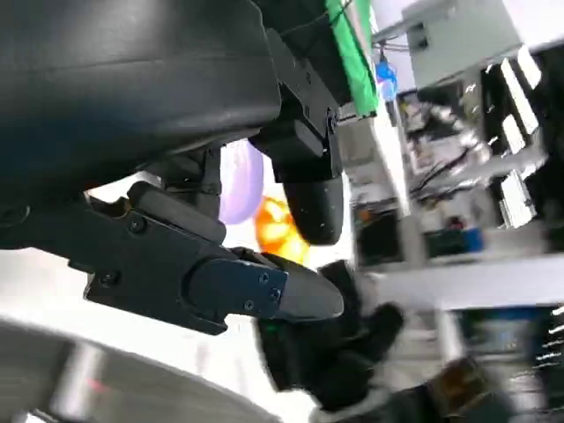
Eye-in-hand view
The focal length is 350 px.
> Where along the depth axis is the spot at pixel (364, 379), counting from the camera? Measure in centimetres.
Roughly 24.2 centimetres.
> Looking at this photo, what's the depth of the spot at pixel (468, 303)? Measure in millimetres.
Roughly 2744 millimetres.
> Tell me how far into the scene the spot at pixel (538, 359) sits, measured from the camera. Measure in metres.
Roughly 3.530 metres.
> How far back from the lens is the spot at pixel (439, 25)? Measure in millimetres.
Roughly 1378 millimetres.
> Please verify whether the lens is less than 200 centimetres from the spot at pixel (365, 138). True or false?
False.
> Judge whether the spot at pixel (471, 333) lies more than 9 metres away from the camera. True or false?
False.
